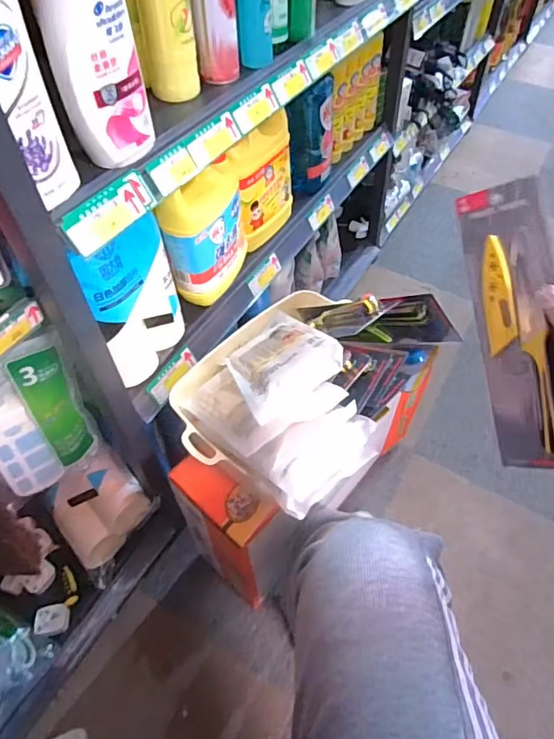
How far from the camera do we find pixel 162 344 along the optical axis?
70.1 centimetres

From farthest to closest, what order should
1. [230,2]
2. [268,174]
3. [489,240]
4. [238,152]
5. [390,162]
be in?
[390,162], [268,174], [238,152], [230,2], [489,240]

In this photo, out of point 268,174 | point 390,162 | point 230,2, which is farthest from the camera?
point 390,162

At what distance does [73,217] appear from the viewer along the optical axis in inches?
18.05

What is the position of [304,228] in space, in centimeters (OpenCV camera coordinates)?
(5.2, -26.7, 92.5)

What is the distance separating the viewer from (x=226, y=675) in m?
0.877

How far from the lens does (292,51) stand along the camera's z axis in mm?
664

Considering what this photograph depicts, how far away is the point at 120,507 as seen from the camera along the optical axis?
834 mm

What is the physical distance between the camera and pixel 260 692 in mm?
857

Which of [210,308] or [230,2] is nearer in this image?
[230,2]

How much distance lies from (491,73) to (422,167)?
94.1 cm

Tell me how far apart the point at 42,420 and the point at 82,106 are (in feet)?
1.321

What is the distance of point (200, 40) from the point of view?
0.570 meters

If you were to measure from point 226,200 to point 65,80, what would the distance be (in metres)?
0.295

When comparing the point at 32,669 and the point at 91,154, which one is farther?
the point at 32,669

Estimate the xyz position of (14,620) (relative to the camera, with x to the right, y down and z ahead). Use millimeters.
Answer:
(-414, 393, 860)

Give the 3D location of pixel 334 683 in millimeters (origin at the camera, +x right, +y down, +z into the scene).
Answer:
(50, 268, 463)

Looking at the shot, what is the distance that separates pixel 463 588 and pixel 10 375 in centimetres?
86.2

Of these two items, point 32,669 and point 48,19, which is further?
point 32,669

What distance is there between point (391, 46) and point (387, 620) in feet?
3.417

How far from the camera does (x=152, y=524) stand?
3.095 ft

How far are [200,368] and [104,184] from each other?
0.292 metres

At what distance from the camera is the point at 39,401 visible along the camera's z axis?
653 millimetres
